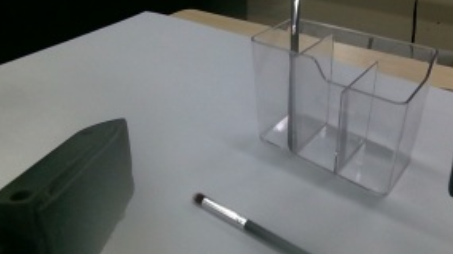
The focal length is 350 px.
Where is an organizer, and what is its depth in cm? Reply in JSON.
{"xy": [353, 92], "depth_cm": 23.1}
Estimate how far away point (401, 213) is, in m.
0.25
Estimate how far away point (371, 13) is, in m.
1.51
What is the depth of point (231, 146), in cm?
32.2
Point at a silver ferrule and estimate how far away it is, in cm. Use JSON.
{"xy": [221, 211], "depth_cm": 25.5}
